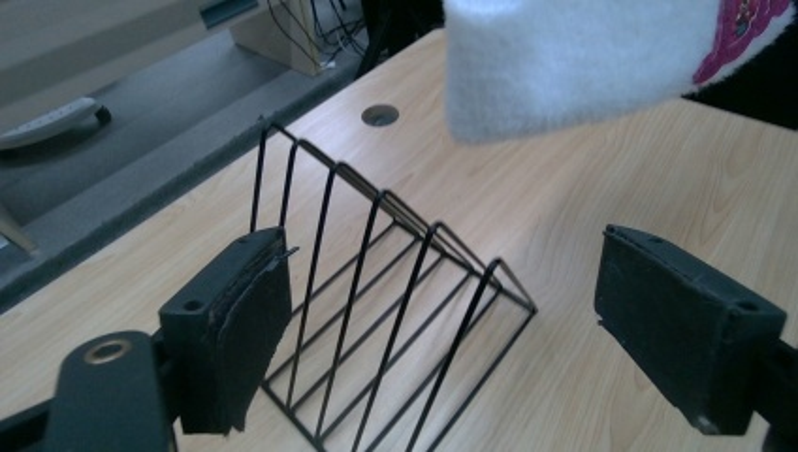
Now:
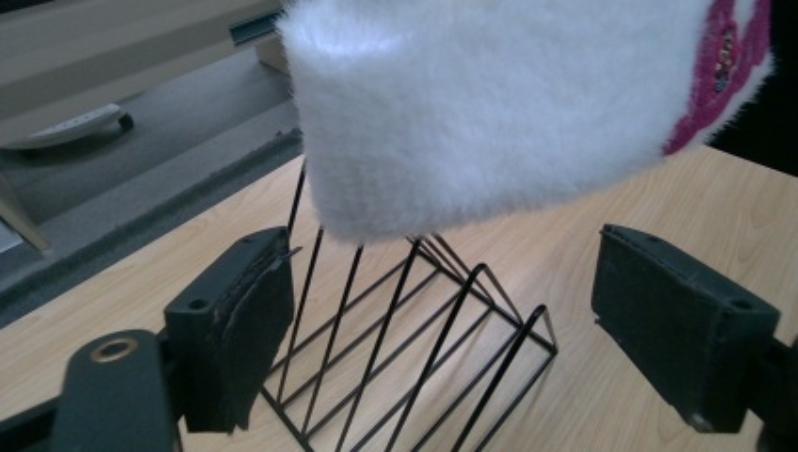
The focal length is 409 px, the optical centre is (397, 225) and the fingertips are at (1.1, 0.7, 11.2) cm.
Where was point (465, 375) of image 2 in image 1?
[448, 339]
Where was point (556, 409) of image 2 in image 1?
[536, 365]
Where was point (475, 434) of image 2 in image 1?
[459, 393]
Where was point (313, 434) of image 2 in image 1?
[299, 405]
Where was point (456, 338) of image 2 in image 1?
[437, 304]
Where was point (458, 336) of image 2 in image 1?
[439, 302]
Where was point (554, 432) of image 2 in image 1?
[535, 387]
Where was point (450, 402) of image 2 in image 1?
[433, 365]
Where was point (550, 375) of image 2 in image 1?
[529, 334]
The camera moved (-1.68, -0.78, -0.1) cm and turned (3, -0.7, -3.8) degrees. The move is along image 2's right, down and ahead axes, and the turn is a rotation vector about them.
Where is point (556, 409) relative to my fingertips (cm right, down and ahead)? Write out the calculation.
Same point in image 1: (536, 365)
Lens distortion: small
Without the rotation = (536, 365) rotated by (-3, 0.7, 3.8) degrees = (534, 399)
Parallax in x = 534 - 556 = -22 px
Pixels from centre = 534 - 397 = 137 px
Depth = (focal length * move right - pixels from centre * move ahead) / parallax = (409 * (-1.68) - 137 * (-0.1)) / (-22) = (-687.12 - (-13.7)) / (-22) = -673.42 / (-22) = 30.6 cm
Right of the camera: about 12.0 cm
Down from the camera: about 13.9 cm
Offset = (right, down, depth) - fingertips = (12.0, 13.9, 30.6) - (1.1, 0.7, 11.2) = (10.9, 13.2, 19.4) cm
Between the fingers? no
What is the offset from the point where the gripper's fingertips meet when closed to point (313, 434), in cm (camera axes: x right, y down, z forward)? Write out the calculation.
Same point in image 1: (299, 405)
Lens distortion: small
Without the rotation = (299, 405) rotated by (-3, 0.7, 3.8) degrees = (289, 424)
Parallax in x = 289 - 313 = -24 px
Pixels from centre = 289 - 397 = -108 px
Depth = (focal length * move right - pixels from centre * move ahead) / parallax = (409 * (-1.68) - (-108) * (-0.1)) / (-24) = (-687.12 - 10.8) / (-24) = -697.92 / (-24) = 29.1 cm
Right of the camera = (x - centre x) * depth / focal length = (313 - 397) * 29.1 / 409 = -6.0 cm
Down from the camera = (y - centre y) * depth / focal length = (434 - 225) * 29.1 / 409 = 14.9 cm
Offset = (right, down, depth) - fingertips = (-6.0, 14.9, 29.1) - (1.1, 0.7, 11.2) = (-7.1, 14.2, 17.9) cm
Between the fingers? no
